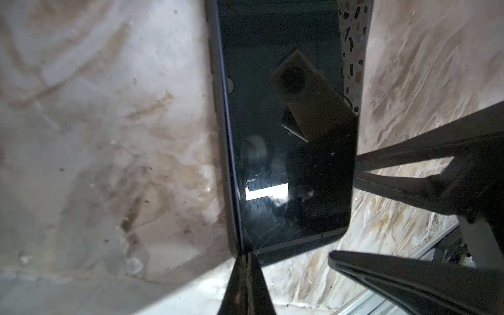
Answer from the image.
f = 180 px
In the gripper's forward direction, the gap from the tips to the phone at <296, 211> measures 1.7 cm.
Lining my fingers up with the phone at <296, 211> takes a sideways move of 2.9 cm right.
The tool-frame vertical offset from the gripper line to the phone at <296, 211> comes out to 2.0 cm up.
